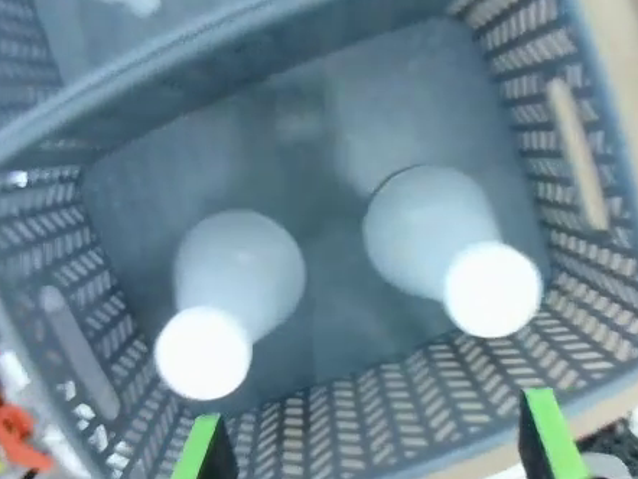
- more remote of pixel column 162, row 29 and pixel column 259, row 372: pixel column 259, row 372
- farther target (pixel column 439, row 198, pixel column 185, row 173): pixel column 185, row 173
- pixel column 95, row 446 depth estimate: 246 mm
